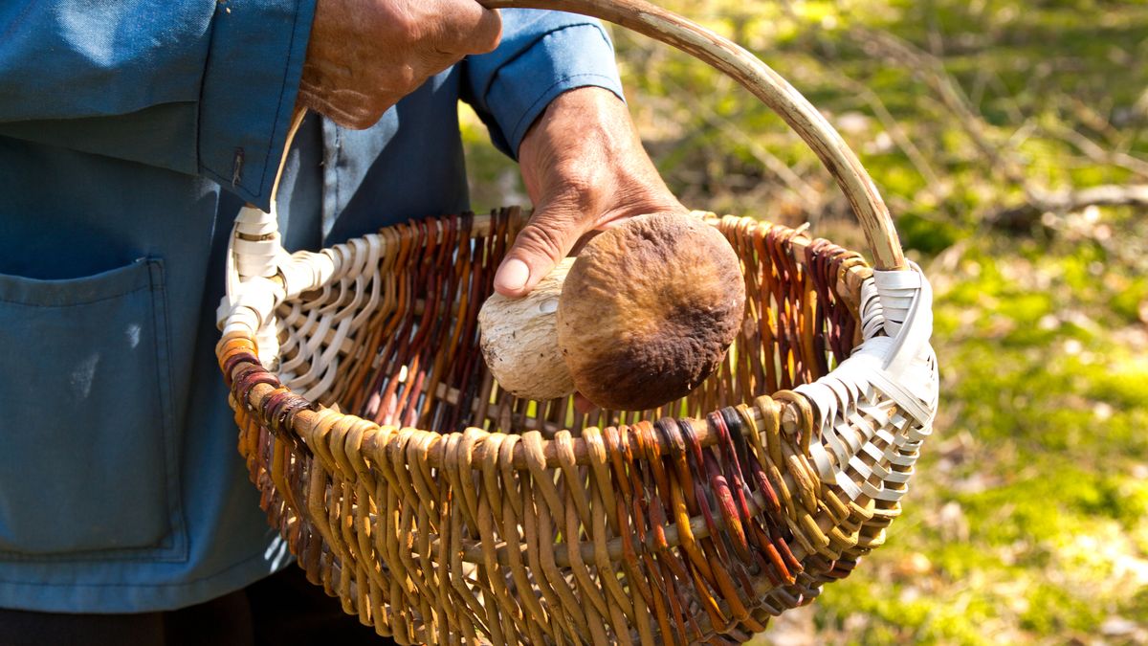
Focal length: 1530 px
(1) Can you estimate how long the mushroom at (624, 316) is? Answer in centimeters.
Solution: At full length, the mushroom at (624, 316) measures close to 14.0 centimeters.
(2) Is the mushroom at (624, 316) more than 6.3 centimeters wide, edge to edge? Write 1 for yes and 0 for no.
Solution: 1
